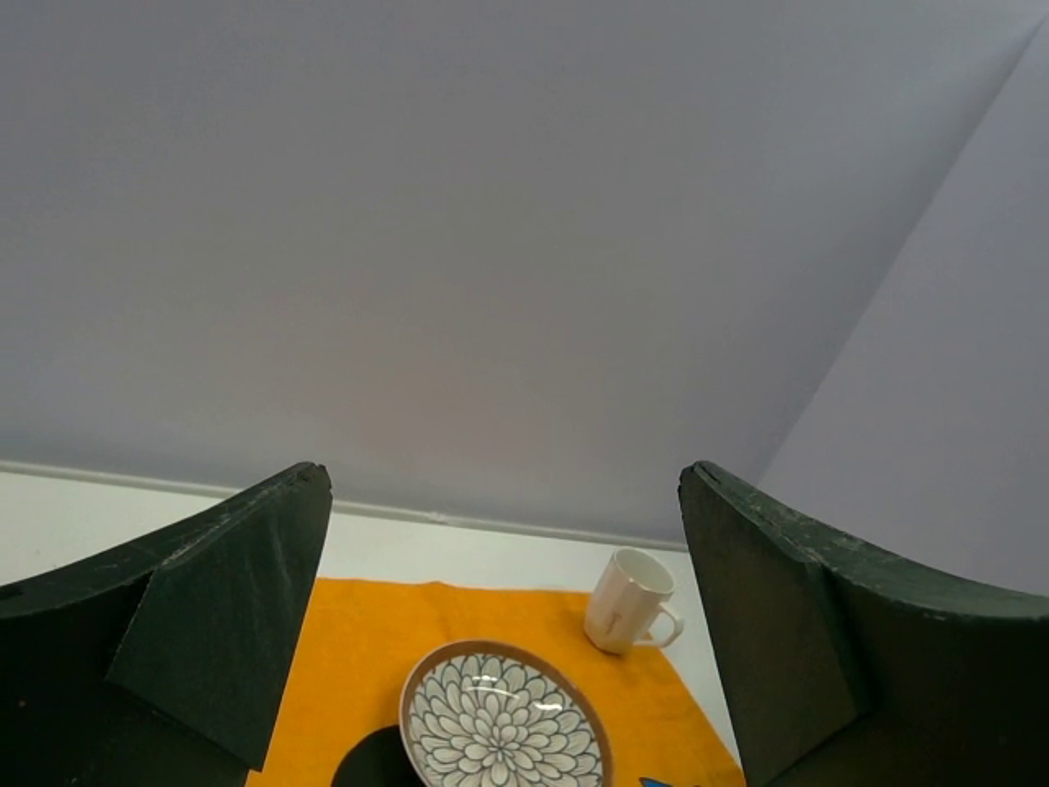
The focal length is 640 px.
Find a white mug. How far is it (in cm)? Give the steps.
Position in the image: (628, 599)
Edges: (621, 548), (636, 644)
Size in the image = sqrt((636 - 621)^2 + (644 - 548)^2) = 97 px
Physical size: about 11.3 cm
Depth = focal length * physical size / size in the image = 640 * 11.3 / 97 = 74.6 cm
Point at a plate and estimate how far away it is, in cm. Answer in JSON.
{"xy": [489, 714], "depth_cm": 61.5}
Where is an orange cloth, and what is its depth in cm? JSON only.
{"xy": [369, 630], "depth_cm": 65.6}
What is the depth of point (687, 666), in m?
0.819
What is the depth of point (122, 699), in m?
0.076
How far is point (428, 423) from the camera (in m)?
0.834
